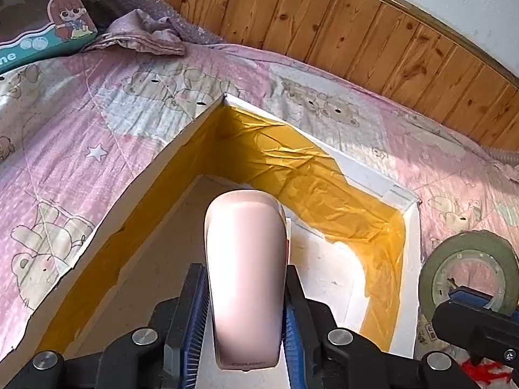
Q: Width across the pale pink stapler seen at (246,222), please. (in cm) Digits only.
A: 2.2
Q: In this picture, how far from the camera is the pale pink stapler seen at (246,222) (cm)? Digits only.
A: 9.3
